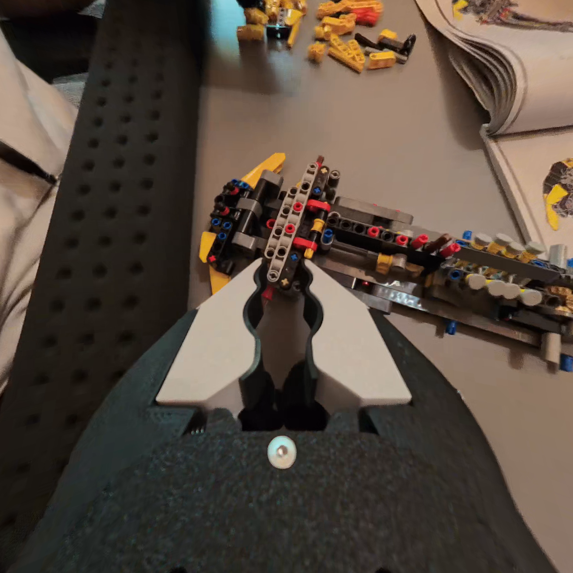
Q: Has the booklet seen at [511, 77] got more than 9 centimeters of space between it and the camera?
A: Yes.
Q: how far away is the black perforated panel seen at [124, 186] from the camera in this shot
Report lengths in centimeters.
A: The black perforated panel seen at [124, 186] sits about 17.2 centimeters away.
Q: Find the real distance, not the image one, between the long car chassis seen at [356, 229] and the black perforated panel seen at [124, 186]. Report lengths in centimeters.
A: I'd say 16.5 centimeters.
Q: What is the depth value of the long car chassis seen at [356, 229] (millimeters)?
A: The long car chassis seen at [356, 229] sits about 149 millimeters away.
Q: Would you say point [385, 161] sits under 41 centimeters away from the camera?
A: Yes.
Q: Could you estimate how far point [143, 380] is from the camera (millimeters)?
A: The depth is 68 millimeters.
